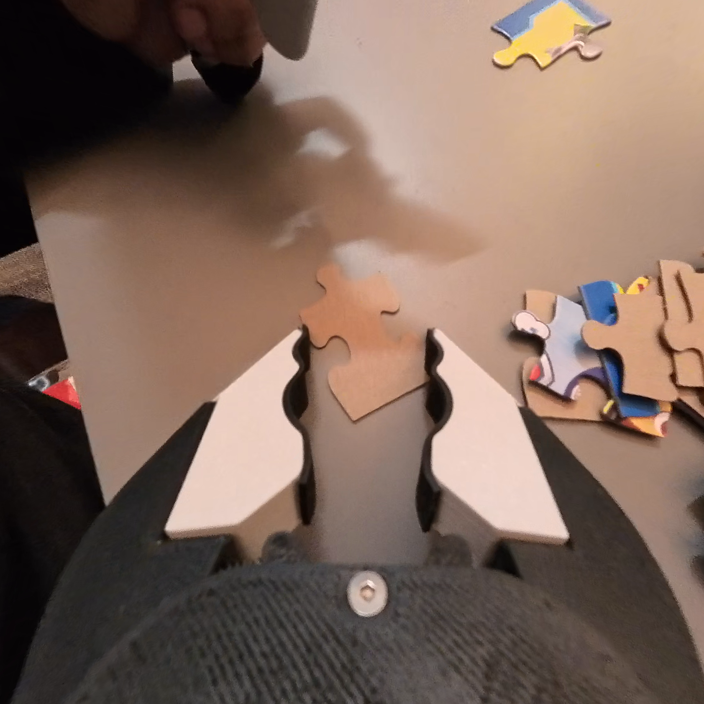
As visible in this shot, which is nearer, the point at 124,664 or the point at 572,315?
the point at 124,664

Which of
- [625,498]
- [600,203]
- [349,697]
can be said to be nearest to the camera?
[349,697]

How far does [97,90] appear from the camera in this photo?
18.3 centimetres

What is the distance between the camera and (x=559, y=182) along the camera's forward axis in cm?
17.1

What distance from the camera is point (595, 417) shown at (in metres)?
0.135

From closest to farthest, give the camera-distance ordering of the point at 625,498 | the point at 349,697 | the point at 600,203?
the point at 349,697
the point at 625,498
the point at 600,203

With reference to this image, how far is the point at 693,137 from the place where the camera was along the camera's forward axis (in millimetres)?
172

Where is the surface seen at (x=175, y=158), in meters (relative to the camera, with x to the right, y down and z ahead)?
(-0.097, -0.107, 0.195)

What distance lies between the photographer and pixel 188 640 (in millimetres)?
45

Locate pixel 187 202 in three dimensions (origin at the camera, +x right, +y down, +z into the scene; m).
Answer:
(-0.087, -0.079, 0.187)

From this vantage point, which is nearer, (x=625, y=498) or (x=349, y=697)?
(x=349, y=697)

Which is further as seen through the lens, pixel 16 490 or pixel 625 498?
pixel 16 490

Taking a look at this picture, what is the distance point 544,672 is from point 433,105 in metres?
0.236

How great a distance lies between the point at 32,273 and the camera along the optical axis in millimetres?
983

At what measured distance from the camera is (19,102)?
0.175 m

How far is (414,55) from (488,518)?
0.826 ft

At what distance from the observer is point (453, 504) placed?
67 millimetres

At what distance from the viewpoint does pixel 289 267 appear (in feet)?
0.559

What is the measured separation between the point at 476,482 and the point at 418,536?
78 millimetres

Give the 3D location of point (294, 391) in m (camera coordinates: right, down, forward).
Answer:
(-0.017, 0.012, 0.101)

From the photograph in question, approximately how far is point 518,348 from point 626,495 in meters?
0.072

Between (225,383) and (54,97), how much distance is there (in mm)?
168

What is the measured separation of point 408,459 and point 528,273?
10.5 cm
